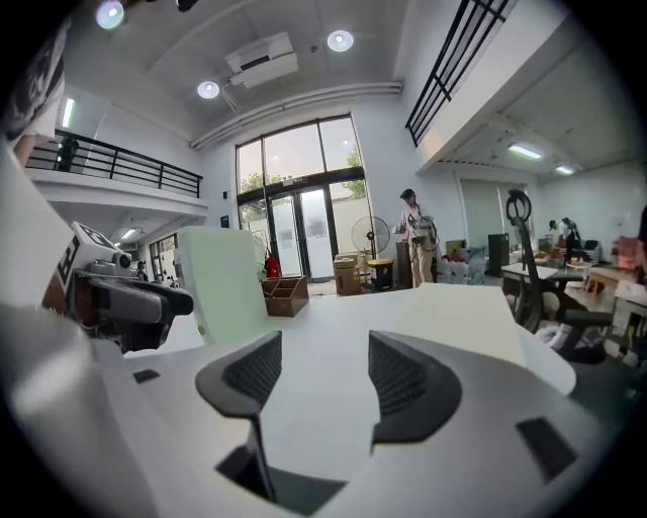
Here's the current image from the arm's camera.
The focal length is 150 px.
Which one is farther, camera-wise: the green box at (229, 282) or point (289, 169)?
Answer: point (289, 169)
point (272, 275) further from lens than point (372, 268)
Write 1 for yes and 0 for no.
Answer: 1
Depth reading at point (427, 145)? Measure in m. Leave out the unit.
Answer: 2.13
